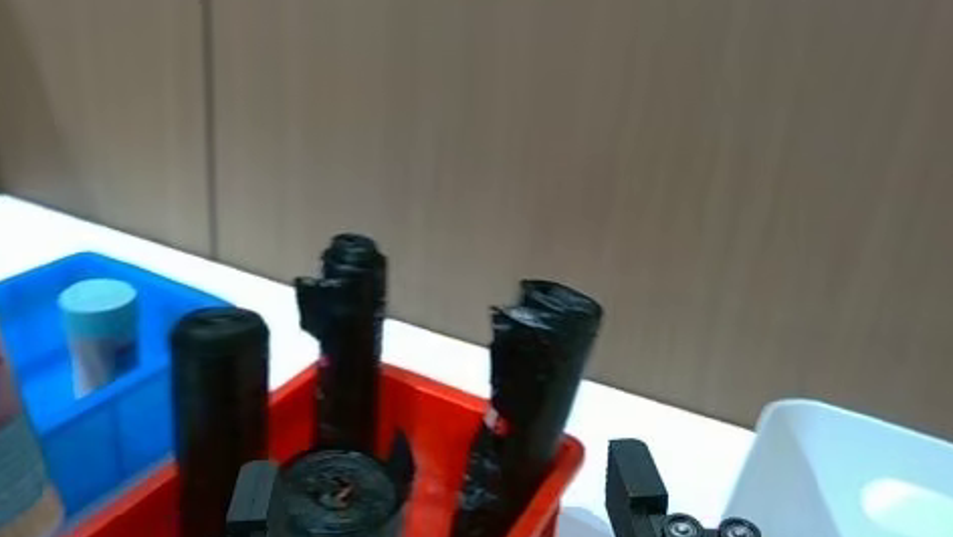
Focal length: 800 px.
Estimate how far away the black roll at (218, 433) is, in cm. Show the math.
Physical size ≈ 4.1 cm
Edges: (174, 433), (265, 433)
Apparent size = 265 - 174 = 91 px
Distance = focal length * physical size / apparent size = 800 * 4.1 / 91 = 36.0 cm
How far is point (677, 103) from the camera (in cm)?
55.1
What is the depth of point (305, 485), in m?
0.26
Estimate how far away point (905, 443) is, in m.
0.40
